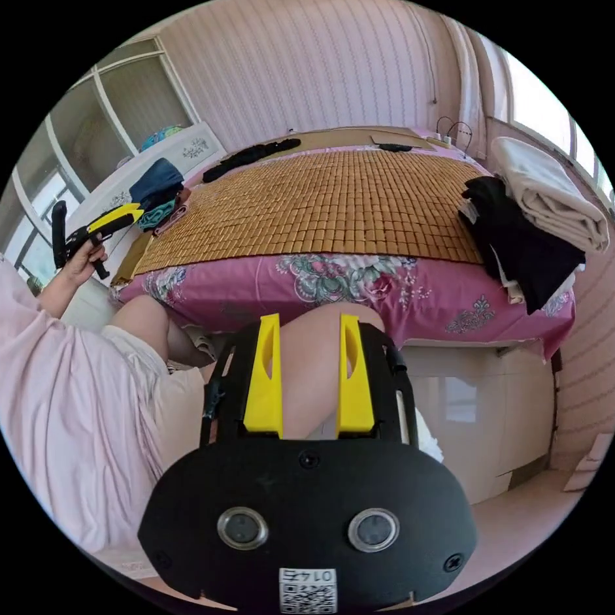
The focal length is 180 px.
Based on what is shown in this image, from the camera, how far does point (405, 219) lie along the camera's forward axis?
1.236ft

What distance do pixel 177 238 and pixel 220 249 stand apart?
0.352m

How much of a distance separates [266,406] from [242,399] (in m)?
0.011

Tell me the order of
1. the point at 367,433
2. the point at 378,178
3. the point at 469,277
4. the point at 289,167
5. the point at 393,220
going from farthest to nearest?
1. the point at 289,167
2. the point at 378,178
3. the point at 393,220
4. the point at 469,277
5. the point at 367,433

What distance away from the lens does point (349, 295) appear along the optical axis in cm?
34.1

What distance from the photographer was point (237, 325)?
48.5 cm

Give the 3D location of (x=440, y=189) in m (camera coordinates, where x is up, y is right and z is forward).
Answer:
(0.382, 0.420, 0.423)

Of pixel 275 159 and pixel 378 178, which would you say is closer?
pixel 378 178

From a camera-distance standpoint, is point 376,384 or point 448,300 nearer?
point 376,384

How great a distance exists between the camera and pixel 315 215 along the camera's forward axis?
448 millimetres

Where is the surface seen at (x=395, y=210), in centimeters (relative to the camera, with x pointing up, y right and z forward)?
(25.1, 22.2, 40.1)

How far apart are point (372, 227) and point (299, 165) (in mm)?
608

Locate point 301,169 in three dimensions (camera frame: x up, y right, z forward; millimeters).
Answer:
(599, -28, 671)

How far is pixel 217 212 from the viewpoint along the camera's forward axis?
2.067 ft

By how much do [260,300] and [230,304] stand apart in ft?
0.303

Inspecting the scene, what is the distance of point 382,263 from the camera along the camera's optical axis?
331mm

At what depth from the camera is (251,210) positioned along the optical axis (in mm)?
558

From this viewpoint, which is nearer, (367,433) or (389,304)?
(367,433)

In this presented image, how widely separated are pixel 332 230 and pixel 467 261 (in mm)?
306

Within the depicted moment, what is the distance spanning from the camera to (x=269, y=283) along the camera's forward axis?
0.383 metres

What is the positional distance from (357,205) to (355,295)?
0.898 feet

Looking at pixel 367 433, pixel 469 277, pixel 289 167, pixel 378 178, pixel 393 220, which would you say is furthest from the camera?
pixel 289 167

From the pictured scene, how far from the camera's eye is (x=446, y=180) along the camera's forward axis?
453 millimetres
